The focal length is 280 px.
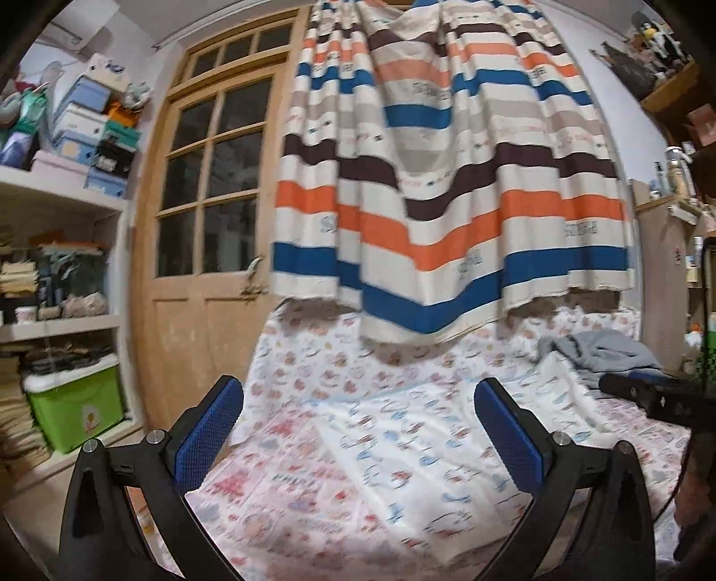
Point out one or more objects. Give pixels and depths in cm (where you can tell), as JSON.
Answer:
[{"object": "pants", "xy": [600, 352]}, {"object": "striped curtain", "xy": [447, 178], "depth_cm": 58.5}, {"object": "wooden door", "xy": [201, 223], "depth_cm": 89.1}, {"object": "green bin", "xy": [75, 402]}, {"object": "sheet", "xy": [358, 447], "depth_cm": 34.8}]

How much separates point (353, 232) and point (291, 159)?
0.757ft

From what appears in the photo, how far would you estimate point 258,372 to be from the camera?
2.048 feet

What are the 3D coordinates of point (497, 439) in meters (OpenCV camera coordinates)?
(0.051, 0.051, 0.081)

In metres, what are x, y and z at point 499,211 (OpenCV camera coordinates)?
(0.335, -0.202, 0.562)

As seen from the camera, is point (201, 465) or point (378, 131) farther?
point (378, 131)

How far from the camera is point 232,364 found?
2.947ft

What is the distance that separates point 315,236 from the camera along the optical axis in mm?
577

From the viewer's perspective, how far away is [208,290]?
0.889 metres

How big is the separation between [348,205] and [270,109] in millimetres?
599

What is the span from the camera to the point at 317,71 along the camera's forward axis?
1.902 feet

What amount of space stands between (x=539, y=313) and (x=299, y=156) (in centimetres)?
69.7

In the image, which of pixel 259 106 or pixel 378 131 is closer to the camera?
pixel 378 131

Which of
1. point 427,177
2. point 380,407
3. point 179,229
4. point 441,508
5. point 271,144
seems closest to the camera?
point 441,508

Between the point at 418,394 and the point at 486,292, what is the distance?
283mm

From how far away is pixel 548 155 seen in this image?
0.500 meters

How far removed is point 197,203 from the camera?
2.908ft

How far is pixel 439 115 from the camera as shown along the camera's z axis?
585 millimetres
